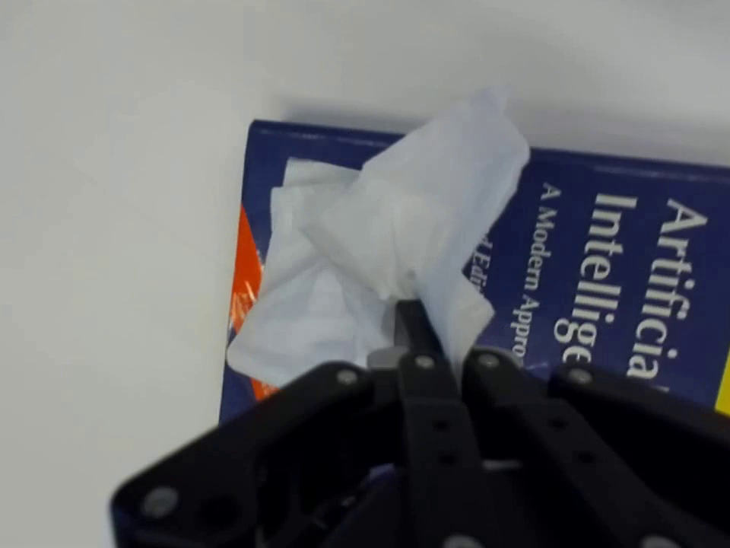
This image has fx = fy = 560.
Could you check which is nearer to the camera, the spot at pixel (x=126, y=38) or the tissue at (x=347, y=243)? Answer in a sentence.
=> The tissue at (x=347, y=243) is the nearer one.
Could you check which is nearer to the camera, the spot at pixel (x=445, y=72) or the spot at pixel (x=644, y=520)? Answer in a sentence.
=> The spot at pixel (x=644, y=520) is the nearer one.
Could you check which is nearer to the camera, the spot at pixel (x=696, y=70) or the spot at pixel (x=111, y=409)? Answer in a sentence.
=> The spot at pixel (x=696, y=70) is the nearer one.
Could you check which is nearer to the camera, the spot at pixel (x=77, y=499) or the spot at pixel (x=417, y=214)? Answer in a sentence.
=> The spot at pixel (x=417, y=214) is the nearer one.
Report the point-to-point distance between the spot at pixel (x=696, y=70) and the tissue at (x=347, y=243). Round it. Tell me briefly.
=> roughly 0.20 m
